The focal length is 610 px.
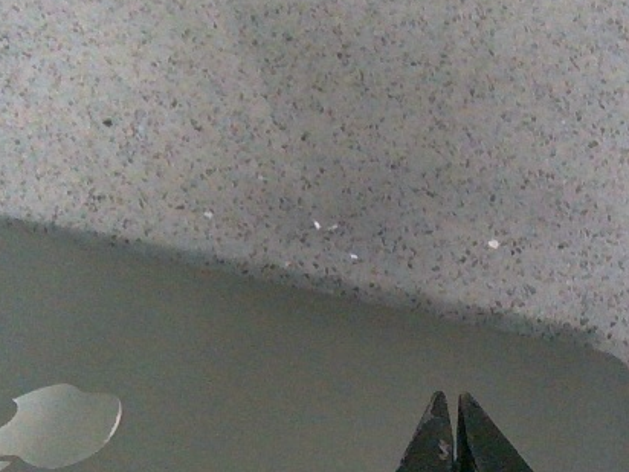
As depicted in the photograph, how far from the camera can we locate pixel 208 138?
0.283m

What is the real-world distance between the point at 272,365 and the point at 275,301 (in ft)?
0.084

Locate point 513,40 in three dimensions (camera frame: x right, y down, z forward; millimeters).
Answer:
(90, -88, 270)

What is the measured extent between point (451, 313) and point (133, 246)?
13.8 centimetres

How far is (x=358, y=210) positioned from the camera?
0.257m

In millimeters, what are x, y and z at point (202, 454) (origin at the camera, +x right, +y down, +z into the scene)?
(-41, 80, 224)

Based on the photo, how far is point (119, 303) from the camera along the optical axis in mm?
254

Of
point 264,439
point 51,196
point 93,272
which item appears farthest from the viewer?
point 51,196

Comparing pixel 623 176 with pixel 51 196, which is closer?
pixel 623 176

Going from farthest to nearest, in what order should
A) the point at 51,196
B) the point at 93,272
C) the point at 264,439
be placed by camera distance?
the point at 51,196 > the point at 93,272 > the point at 264,439

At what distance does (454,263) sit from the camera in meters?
0.241

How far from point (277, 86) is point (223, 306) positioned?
0.347 feet

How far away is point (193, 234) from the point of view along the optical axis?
26.8cm

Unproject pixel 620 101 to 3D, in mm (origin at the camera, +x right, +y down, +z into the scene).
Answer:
(131, -58, 250)

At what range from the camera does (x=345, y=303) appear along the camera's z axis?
0.236 metres

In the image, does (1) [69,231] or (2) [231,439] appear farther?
(1) [69,231]

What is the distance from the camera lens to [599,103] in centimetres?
25.2

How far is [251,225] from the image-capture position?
265 millimetres

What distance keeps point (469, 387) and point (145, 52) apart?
0.217 m

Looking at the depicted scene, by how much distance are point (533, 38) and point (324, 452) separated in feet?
0.654

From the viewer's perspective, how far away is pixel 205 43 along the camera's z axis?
0.301 m

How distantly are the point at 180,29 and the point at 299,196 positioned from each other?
0.109m

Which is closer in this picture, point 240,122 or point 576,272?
point 576,272
